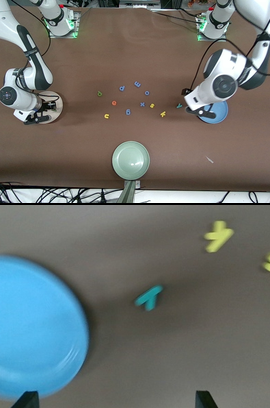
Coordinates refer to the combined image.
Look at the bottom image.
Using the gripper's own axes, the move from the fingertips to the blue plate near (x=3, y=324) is 16.1 cm to the left, 1.0 cm up and 18.2 cm forward.
